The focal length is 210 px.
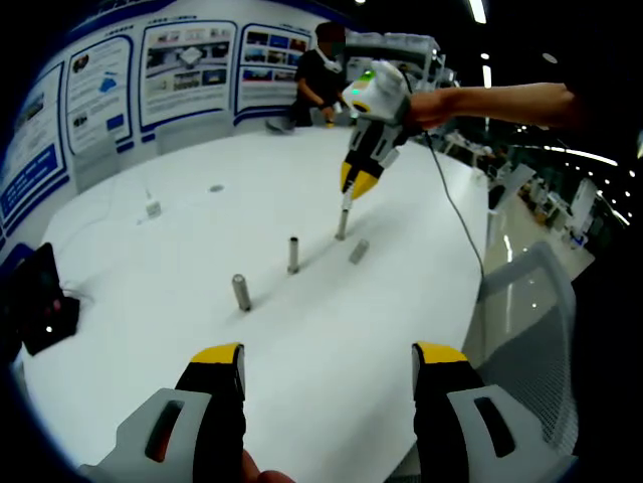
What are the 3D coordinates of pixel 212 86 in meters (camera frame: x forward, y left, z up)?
(1.403, 1.080, 1.542)

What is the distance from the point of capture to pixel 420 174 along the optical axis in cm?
78.7

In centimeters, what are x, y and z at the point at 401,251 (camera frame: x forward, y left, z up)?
(37.6, -14.1, -0.8)

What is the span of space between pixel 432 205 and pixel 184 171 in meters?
0.779

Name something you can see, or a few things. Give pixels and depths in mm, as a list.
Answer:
- loose spring (359, 253): 347 mm

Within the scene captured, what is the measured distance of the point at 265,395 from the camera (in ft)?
0.561

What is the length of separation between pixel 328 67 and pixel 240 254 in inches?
58.43

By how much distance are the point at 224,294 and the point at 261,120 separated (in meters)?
2.455

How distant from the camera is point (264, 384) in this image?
0.181m

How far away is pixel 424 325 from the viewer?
0.258 meters

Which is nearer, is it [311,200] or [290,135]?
[311,200]

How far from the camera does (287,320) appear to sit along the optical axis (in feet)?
0.804

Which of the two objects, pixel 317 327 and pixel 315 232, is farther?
pixel 315 232

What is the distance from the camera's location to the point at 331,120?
127.6 cm

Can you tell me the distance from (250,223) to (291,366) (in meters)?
0.268

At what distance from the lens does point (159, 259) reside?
0.279 metres

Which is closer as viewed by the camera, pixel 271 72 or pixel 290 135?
pixel 290 135

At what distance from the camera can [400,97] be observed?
0.211 metres
